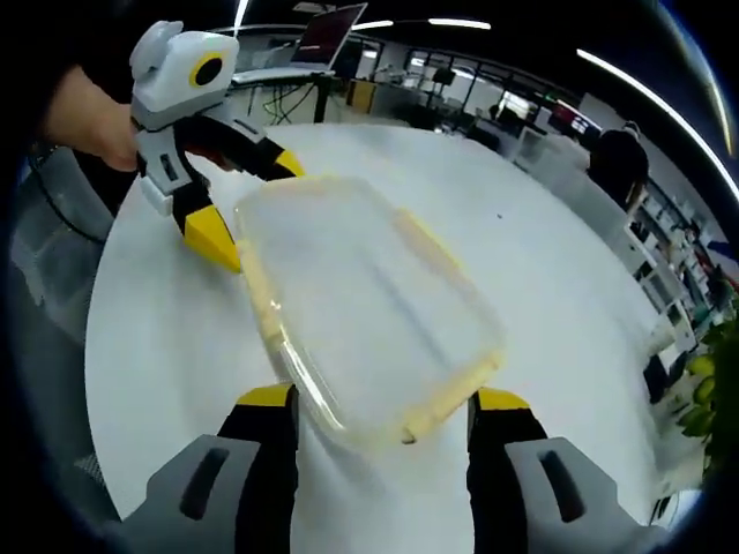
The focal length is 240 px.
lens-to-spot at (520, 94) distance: 3.14 metres
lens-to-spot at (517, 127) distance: 3.43 metres
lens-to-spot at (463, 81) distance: 3.55 metres
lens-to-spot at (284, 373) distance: 0.15 metres
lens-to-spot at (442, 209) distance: 0.34 metres
